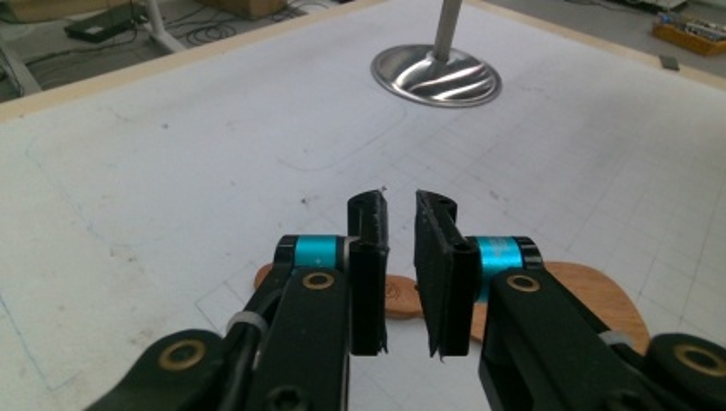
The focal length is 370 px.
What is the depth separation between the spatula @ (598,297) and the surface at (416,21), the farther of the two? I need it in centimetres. approximately 31.2 cm
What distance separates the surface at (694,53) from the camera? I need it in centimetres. approximately 225.3 cm
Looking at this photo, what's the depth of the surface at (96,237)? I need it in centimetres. approximately 23.8 cm
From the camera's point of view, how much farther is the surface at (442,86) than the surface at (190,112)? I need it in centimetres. approximately 5.6 cm
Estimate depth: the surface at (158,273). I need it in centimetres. approximately 22.3 cm
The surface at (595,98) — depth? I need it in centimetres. approximately 41.4 cm
